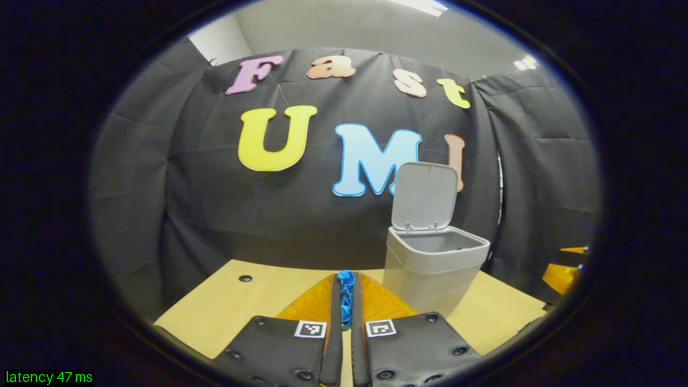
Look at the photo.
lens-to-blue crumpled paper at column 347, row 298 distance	8.3 centimeters
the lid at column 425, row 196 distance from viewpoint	47.5 centimeters
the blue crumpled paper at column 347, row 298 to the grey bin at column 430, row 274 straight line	26.8 centimeters
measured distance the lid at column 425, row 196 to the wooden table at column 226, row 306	73.4 centimeters
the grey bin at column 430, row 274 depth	26.9 centimeters
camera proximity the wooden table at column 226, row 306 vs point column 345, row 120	the wooden table at column 226, row 306
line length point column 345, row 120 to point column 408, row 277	73.3 centimeters
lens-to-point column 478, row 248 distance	27.2 centimeters
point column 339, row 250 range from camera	72.0 centimeters
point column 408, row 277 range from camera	28.9 centimeters
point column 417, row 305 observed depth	28.1 centimeters
